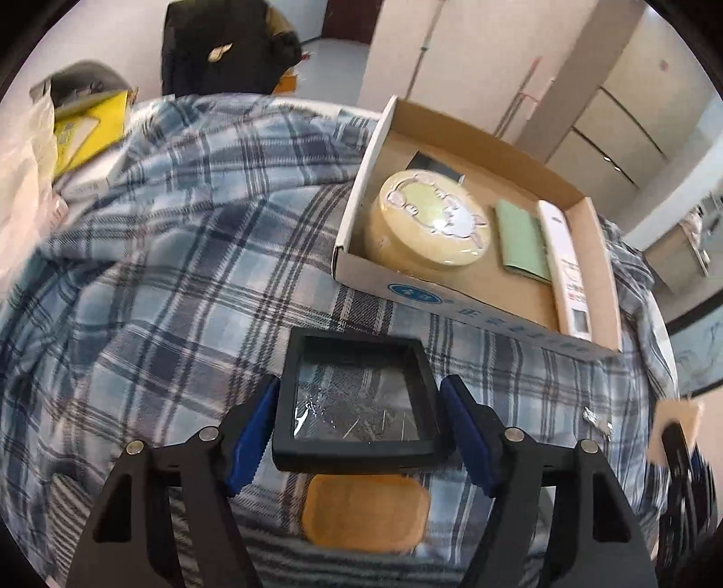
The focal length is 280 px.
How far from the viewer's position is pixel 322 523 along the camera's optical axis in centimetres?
10.0

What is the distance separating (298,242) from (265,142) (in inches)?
3.83

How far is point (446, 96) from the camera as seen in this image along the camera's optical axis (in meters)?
1.132

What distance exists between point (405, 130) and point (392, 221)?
16.2 cm

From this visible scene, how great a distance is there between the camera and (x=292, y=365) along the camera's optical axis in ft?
0.362

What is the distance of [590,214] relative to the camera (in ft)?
0.695

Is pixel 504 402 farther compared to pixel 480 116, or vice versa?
pixel 480 116

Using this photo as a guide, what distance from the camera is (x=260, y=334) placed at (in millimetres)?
147

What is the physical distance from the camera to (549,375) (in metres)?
0.172

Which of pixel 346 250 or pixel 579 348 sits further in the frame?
pixel 579 348

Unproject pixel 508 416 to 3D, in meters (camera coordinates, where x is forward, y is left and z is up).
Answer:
(0.155, -0.097, -0.073)

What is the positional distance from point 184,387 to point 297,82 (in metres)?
2.458

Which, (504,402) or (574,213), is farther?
(574,213)

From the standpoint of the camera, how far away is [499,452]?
0.066 m

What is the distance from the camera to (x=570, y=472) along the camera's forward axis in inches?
2.09

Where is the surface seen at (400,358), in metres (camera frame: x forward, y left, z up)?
(0.138, -0.020, -0.026)

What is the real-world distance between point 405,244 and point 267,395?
0.300 ft

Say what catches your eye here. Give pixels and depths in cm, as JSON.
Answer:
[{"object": "plaid cloth", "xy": [149, 289], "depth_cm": 13.8}, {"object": "orange case", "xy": [366, 516], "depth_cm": 10.4}, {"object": "box", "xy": [457, 310], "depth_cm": 15.7}]
